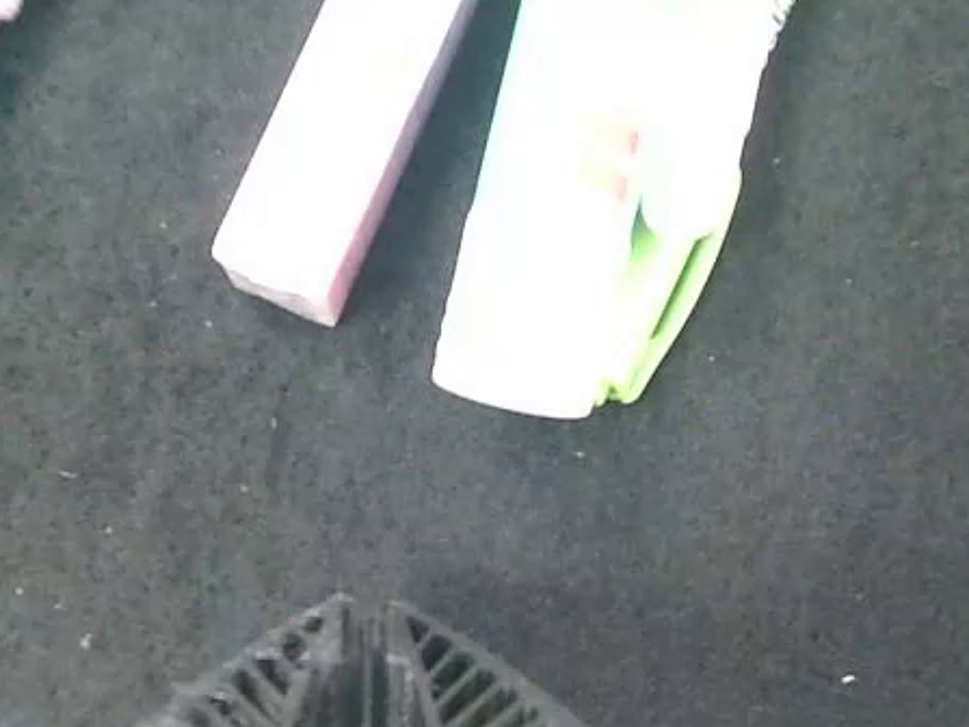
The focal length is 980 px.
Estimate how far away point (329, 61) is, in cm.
14.0
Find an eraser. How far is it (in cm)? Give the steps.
Pixel: (342, 161)
Endpoints: (278, 102), (407, 158)
Apparent size = √((407 − 278)² + (158 − 102)²) = 141 px
True size ≈ 2.0 cm
Depth = focal length × true size ÷ apparent size = 980 × 2.0 ÷ 141 = 13.9 cm
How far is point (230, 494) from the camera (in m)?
0.148
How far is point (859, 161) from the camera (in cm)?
14.9
